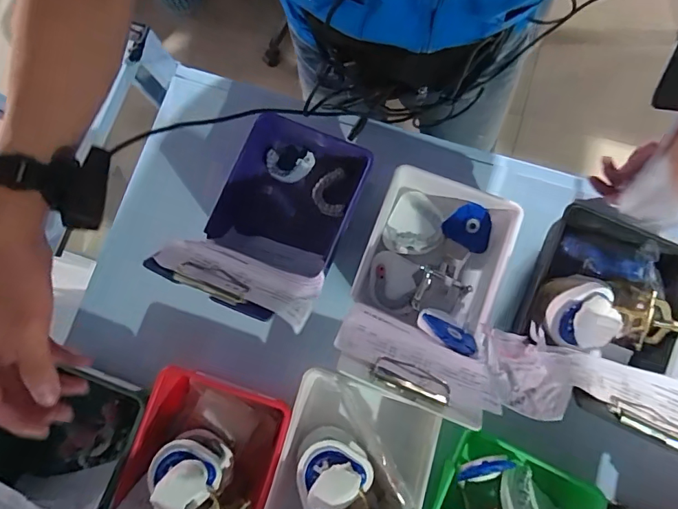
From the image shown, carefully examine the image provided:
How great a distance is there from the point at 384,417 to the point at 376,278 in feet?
0.543

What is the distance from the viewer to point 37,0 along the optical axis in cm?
32.7

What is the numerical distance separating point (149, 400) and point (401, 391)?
28.9 cm

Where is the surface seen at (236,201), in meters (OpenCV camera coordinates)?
(-0.132, -0.071, 0.567)

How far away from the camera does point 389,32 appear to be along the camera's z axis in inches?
18.43

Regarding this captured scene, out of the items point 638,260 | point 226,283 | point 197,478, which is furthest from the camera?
point 638,260

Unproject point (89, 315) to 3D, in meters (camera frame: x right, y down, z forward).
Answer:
(-0.308, 0.073, 0.549)

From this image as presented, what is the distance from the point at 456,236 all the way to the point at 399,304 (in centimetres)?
10.8

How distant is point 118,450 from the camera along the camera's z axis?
531 millimetres

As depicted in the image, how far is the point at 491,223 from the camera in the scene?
54.2 cm

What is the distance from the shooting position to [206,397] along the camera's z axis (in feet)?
1.759

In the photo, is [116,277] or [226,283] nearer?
[226,283]

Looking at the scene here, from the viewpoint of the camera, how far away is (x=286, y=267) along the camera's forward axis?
56.2 cm

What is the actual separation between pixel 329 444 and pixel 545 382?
8.96 inches

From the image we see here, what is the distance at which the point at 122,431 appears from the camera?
0.536 metres

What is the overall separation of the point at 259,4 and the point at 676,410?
1584mm

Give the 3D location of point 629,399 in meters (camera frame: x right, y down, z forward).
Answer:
(0.246, 0.121, 0.388)

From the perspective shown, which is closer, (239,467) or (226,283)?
(226,283)

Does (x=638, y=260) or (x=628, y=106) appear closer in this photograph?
(x=638, y=260)

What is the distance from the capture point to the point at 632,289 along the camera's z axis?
1.670 ft

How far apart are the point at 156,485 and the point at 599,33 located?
1.849 meters

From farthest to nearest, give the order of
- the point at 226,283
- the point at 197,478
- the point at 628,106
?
the point at 628,106 → the point at 197,478 → the point at 226,283

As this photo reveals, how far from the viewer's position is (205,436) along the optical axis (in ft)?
1.686
